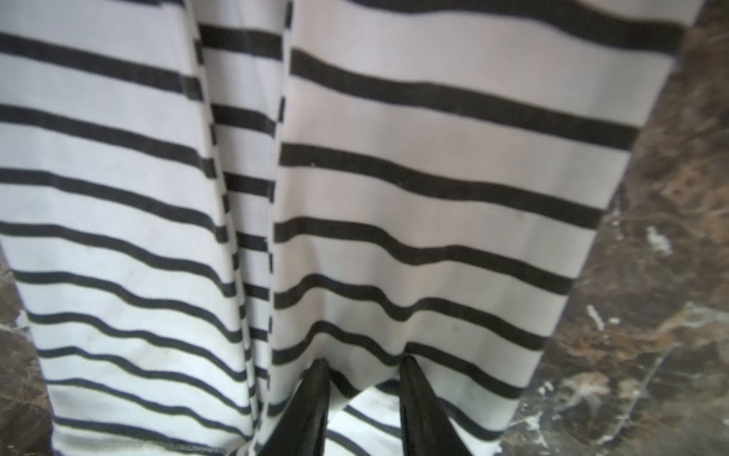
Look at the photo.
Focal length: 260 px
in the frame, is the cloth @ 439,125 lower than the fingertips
no
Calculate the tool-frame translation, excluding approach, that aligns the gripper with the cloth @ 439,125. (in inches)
right by 0.8 inches, up by 3.1 inches
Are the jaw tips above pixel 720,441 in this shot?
yes
